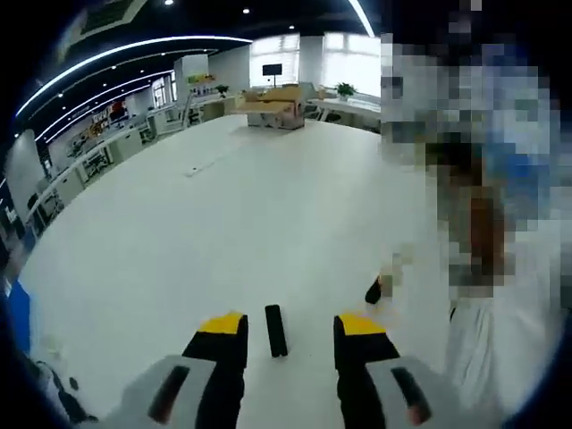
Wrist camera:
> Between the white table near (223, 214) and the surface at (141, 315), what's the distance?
Roughly 206 millimeters
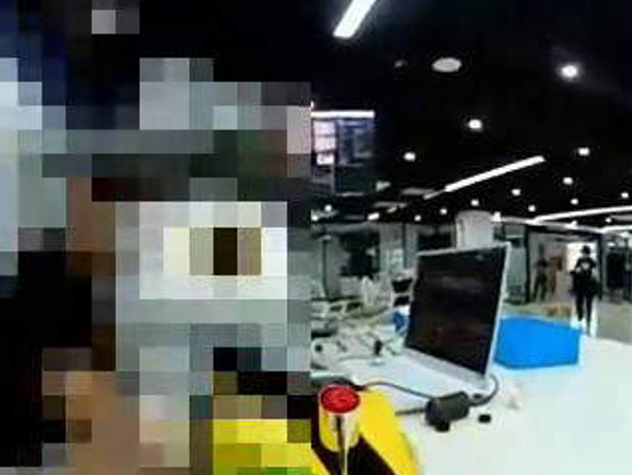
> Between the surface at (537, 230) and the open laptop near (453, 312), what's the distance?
Roughly 4961 millimeters
